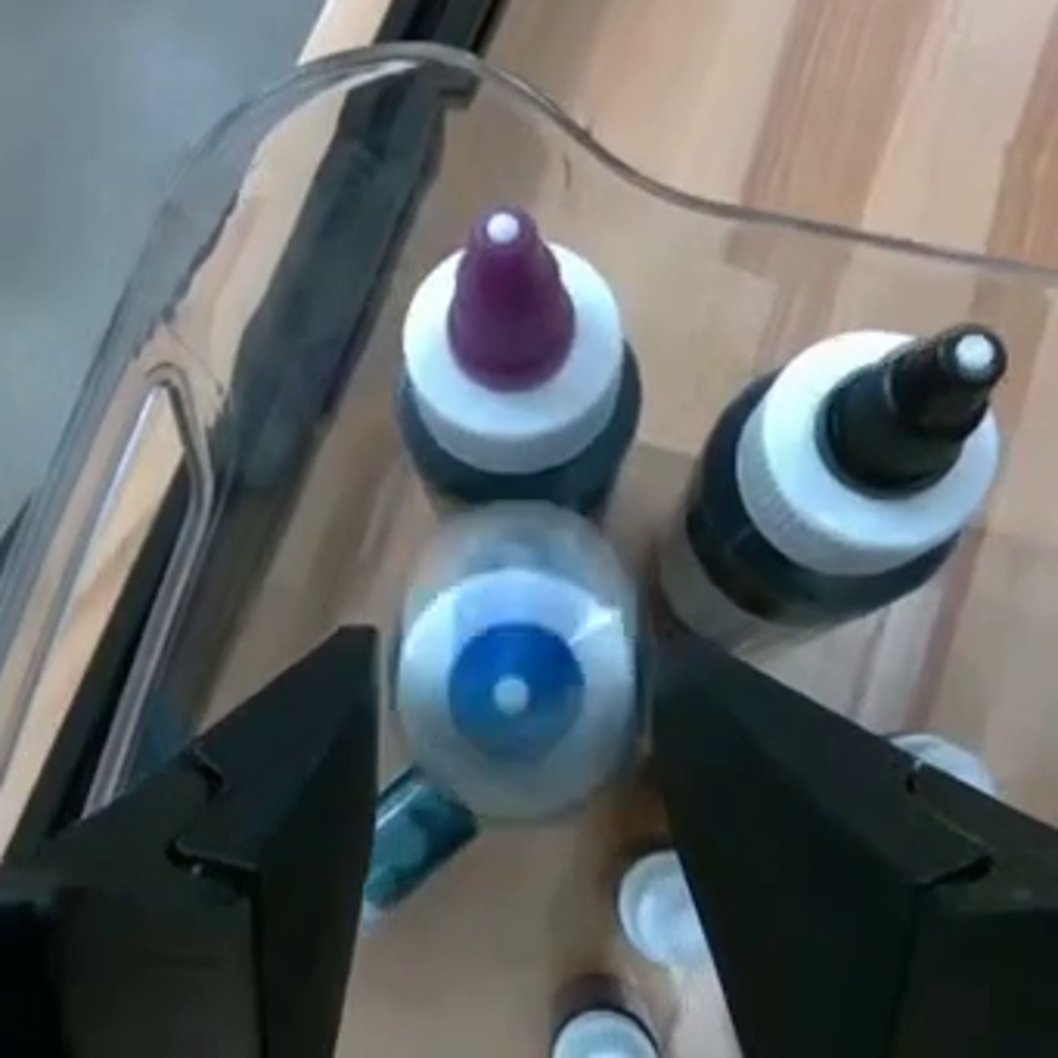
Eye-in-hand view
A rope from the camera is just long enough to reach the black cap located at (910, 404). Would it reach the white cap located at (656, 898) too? no
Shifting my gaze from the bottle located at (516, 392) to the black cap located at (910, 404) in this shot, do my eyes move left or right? right
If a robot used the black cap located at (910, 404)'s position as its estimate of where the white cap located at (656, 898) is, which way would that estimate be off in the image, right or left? right
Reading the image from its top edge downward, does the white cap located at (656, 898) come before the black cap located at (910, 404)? no
